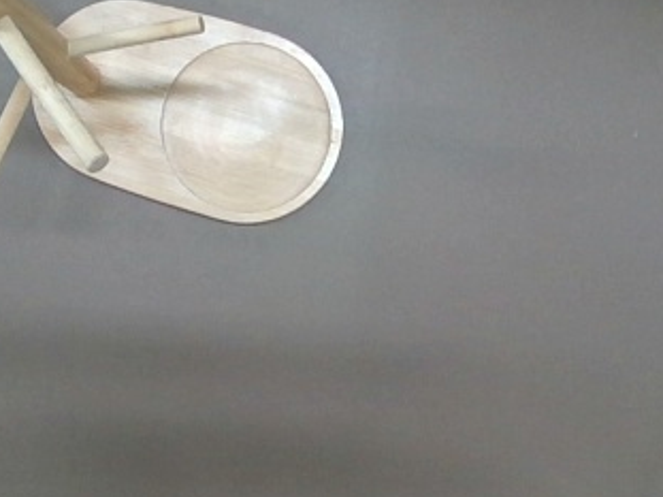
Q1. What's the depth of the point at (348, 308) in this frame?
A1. 0.608 m

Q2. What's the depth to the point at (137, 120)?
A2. 0.572 m

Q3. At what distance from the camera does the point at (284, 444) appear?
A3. 0.610 m

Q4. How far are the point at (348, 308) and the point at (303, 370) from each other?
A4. 0.056 m

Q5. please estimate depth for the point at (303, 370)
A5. 0.607 m

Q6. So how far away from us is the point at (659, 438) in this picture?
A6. 0.648 m

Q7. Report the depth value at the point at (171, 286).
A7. 0.591 m

